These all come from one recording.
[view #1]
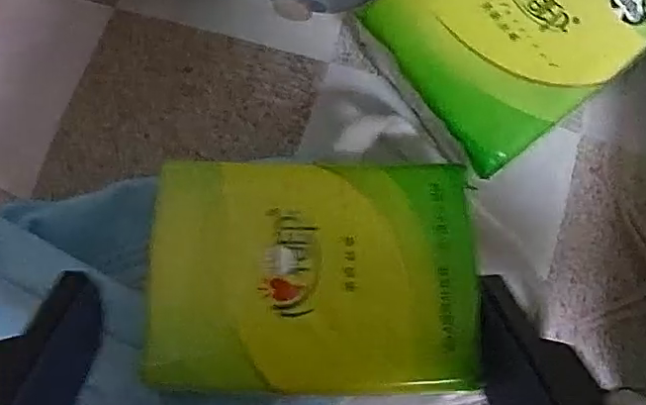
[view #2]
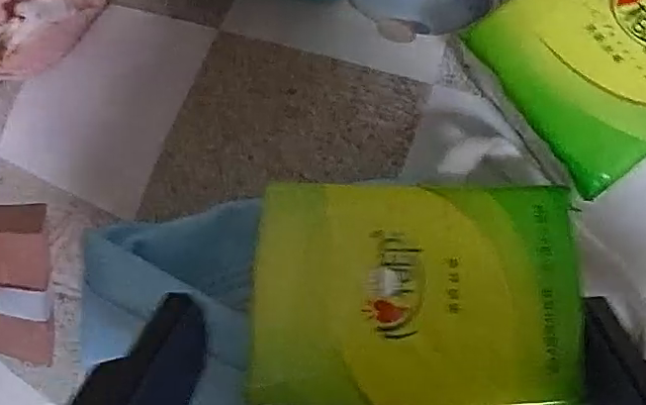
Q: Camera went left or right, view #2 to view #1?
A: right
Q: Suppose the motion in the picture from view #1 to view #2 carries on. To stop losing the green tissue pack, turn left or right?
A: right
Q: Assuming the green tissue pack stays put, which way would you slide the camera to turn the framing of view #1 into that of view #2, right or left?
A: left
